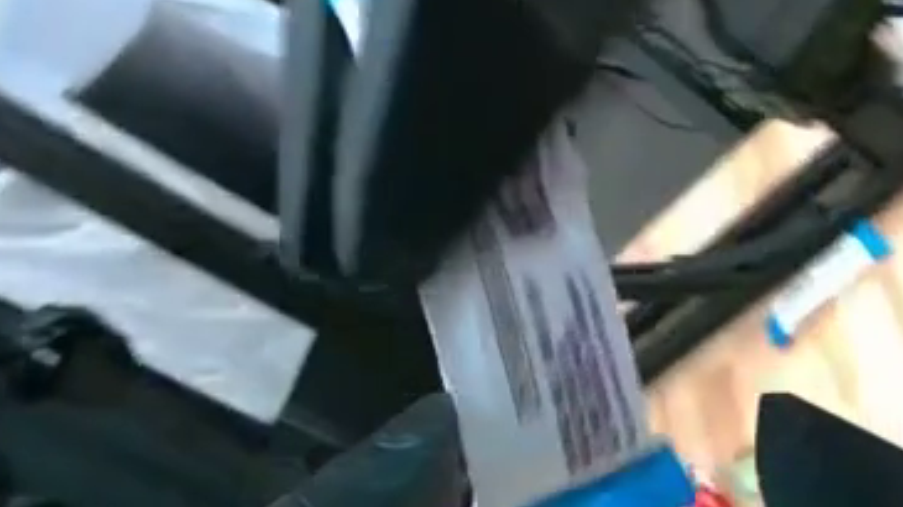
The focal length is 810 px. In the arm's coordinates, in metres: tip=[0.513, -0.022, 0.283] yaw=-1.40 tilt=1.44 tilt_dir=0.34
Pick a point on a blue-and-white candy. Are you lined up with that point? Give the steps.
Blue-and-white candy: at (555, 342)
Spot straight below the gripper: (630, 435)
Error right in the image ≈ 0.003 m
Error up in the image ≈ 0.005 m
Image right, in the arm's axes = (cos(yaw), sin(yaw)) = (cos(-1.40), sin(-1.40)) = (0.170, -0.985)
Image up, in the arm's axes = (-sin(yaw), cos(yaw)) = (0.985, 0.170)
Move = error right × image right + error up × image up = 0.003 × (0.170, -0.985) + 0.005 × (0.985, 0.170) = (0.005, -0.002) m
Goal = tip + move = (0.513, -0.022) + (0.005, -0.002) = (0.518, -0.024) m
Length of the move = √(0.005² + (-0.002)²) = 0.005 m
Lined up (within 0.02 m)? 0.005 < 0.02, so yes
